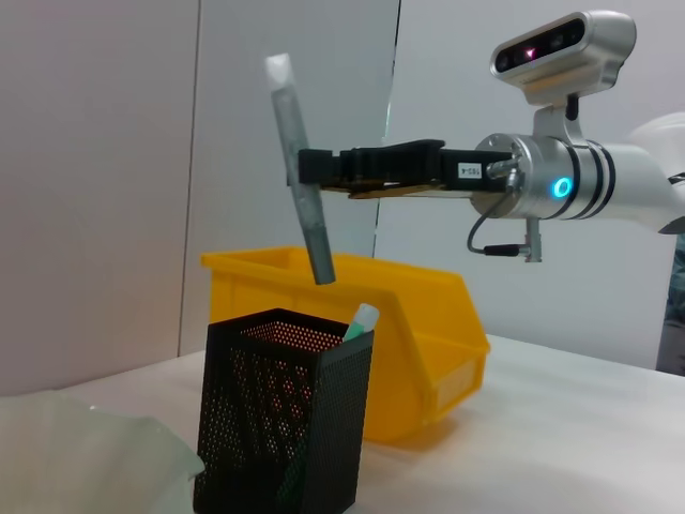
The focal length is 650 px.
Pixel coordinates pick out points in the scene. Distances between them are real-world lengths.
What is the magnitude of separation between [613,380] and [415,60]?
0.514m

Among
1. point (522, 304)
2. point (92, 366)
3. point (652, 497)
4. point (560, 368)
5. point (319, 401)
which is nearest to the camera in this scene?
point (319, 401)

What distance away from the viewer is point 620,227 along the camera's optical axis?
84.7cm

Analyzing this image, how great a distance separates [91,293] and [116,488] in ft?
0.836

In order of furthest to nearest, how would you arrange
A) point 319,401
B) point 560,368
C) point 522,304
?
point 522,304
point 560,368
point 319,401

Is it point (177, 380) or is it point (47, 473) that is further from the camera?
point (177, 380)

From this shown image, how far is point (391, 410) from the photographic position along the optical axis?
47.9 centimetres

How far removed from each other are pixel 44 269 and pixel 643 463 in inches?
19.46

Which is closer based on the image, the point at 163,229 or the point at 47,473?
the point at 47,473

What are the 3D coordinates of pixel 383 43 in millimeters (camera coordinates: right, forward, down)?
(69, 928, -307)

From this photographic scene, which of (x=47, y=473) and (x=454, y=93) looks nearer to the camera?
(x=47, y=473)

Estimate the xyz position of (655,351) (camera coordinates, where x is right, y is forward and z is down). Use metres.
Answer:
(0.410, 0.842, 0.118)

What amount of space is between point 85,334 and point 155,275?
8.7 cm

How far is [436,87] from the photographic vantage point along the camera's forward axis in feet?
3.079

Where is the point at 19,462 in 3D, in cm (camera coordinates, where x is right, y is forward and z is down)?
(-17.2, 36.0, 11.1)

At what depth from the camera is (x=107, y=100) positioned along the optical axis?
54.7 cm

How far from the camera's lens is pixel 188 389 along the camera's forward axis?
57.7cm

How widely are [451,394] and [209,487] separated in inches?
8.29

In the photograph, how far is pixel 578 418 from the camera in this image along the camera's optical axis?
1.970 ft

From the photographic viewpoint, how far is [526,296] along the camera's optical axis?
35.69 inches

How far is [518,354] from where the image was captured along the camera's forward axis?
0.806 meters

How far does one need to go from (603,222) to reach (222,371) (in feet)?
2.143

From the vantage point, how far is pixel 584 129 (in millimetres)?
855
